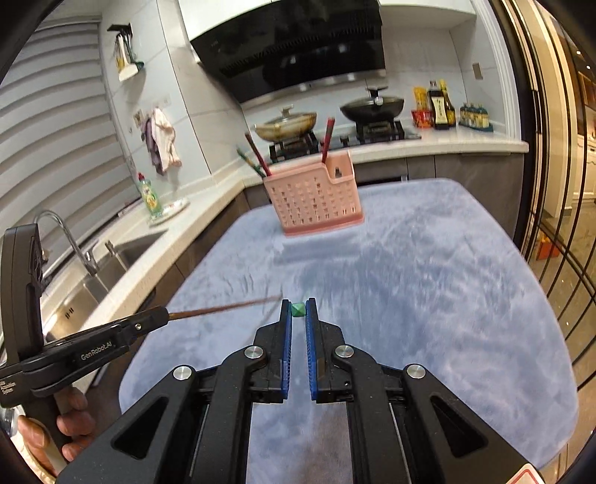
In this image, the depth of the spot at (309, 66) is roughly 963 mm.
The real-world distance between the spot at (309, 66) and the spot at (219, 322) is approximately 1287 mm.
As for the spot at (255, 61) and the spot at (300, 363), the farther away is the spot at (255, 61).
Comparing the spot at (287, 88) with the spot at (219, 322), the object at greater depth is the spot at (287, 88).
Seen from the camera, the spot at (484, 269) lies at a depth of 265 mm.
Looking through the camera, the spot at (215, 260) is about 539 mm away.
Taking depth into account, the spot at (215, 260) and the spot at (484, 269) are 555 mm apart.
